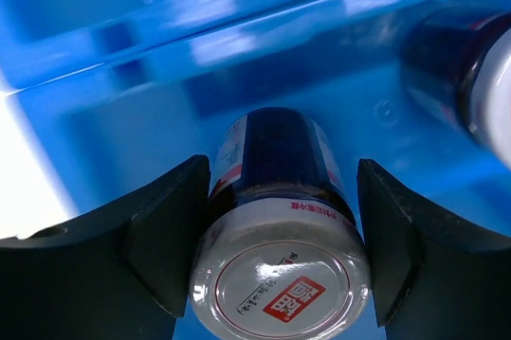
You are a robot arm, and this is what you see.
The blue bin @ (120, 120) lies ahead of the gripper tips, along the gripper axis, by 2.3 inches.
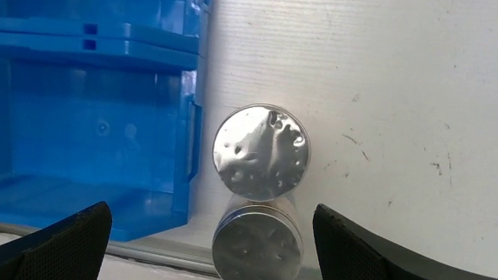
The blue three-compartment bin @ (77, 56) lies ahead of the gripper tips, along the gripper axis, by 6.1 inches.
